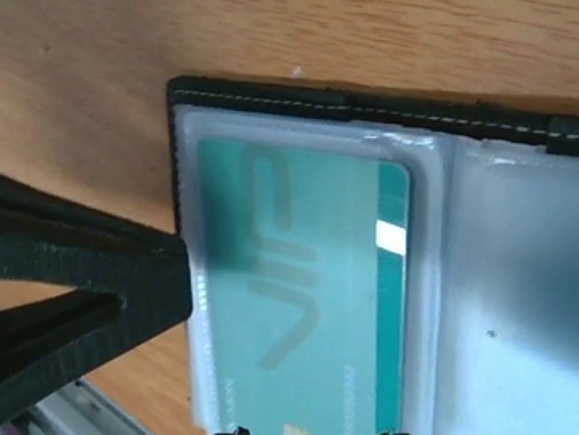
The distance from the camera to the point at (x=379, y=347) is 5.2 in.
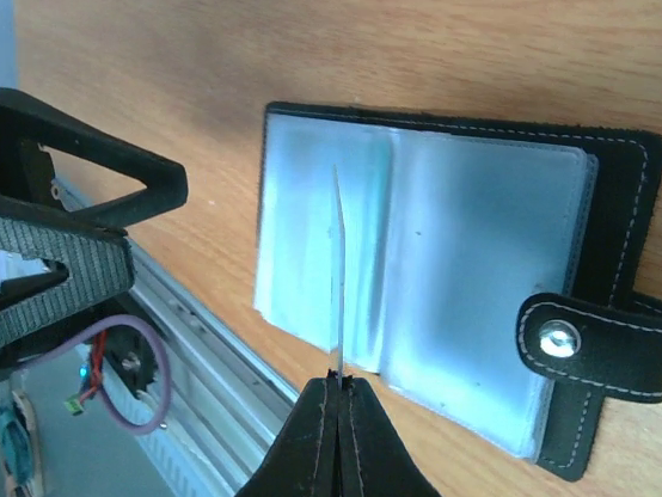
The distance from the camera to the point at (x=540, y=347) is 4.6 in.
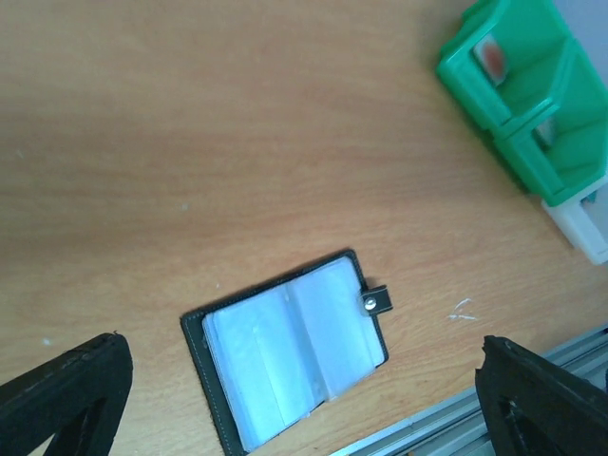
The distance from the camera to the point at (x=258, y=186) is 11.6 in.
